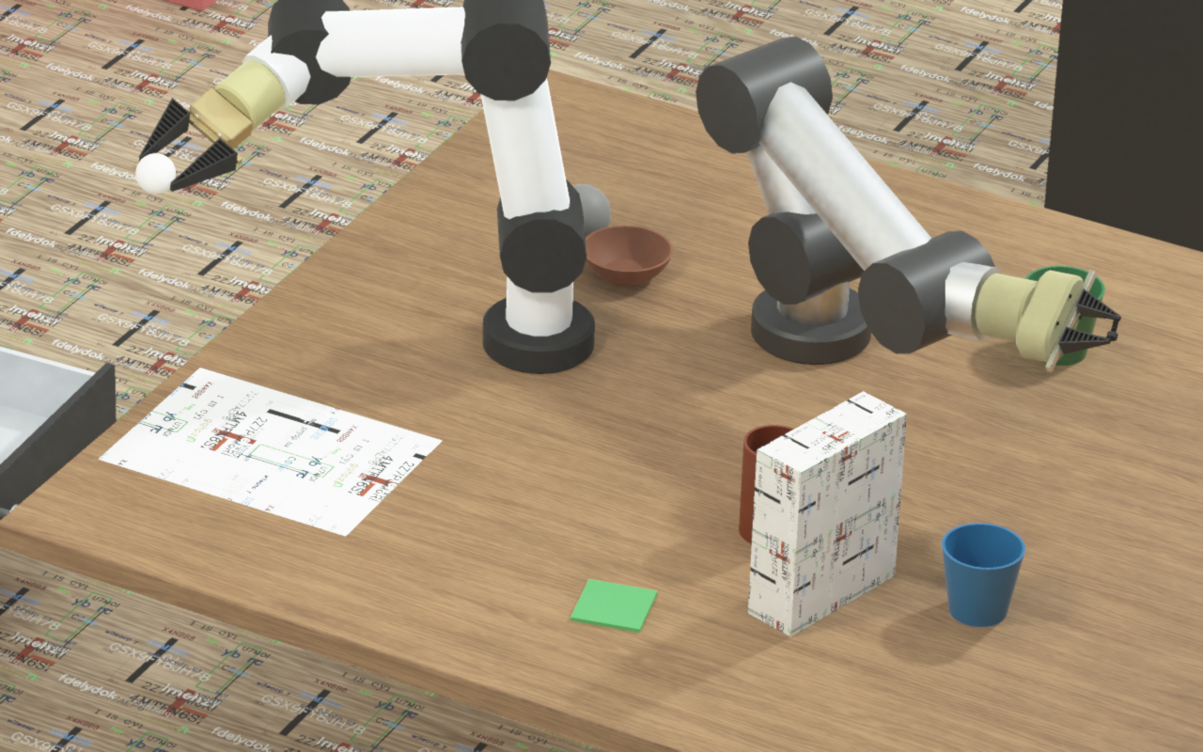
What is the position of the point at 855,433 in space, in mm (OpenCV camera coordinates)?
(253, 58, 5075)

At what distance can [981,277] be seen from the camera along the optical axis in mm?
5264

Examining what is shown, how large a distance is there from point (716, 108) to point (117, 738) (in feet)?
3.578

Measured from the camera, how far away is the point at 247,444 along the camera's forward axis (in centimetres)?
538.9

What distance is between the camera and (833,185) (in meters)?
5.394

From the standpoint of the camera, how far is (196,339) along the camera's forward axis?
673.6 centimetres

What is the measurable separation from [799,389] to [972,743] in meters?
0.661

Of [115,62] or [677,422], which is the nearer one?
[677,422]

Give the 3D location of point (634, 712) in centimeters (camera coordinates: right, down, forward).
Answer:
(3.3, 33.0, 499.7)

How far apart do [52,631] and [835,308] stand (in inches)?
45.58

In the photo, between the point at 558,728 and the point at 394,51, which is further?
the point at 394,51

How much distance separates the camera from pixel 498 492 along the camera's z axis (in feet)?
17.474

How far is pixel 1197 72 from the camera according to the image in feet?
22.284

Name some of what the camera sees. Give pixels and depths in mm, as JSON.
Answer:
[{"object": "bowl", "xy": [628, 254], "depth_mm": 5736}]

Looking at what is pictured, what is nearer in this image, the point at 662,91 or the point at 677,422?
the point at 677,422

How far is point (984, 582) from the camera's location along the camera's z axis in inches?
200.84

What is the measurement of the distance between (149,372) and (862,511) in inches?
69.55

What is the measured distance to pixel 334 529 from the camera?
17.242ft
